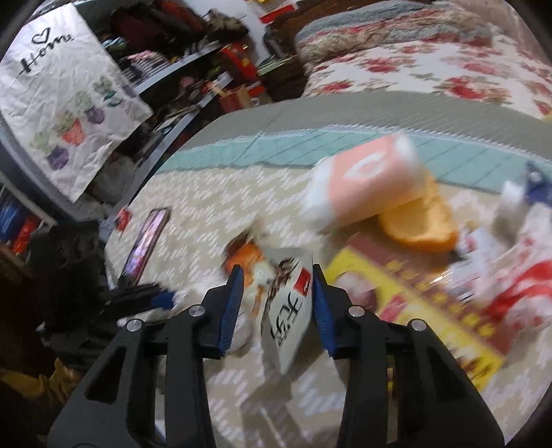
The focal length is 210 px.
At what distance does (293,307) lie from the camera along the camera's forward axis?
0.108 metres

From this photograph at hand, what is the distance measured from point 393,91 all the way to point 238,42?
1.986 metres

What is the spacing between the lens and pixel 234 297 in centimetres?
9.5

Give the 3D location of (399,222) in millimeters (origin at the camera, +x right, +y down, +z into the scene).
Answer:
(85, 1, 128)

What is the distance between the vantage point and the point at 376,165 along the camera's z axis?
12.1 centimetres

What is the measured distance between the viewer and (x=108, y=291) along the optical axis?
0.529 ft

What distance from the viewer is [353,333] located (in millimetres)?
68

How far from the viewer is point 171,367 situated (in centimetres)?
4.8

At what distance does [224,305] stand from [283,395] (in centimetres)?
9.4

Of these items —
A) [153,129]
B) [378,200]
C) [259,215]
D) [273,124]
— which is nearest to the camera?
[378,200]

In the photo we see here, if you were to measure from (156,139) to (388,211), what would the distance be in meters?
1.204

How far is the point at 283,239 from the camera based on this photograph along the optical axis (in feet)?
0.641

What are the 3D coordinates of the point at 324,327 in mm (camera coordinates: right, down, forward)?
(20, 44, 79)

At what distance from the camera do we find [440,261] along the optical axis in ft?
0.370

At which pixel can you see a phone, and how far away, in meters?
(146, 241), 0.313 meters

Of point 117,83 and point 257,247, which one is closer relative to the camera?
point 257,247

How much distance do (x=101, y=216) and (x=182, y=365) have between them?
95.9cm

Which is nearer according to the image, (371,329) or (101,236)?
(371,329)

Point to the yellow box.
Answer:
(431, 310)
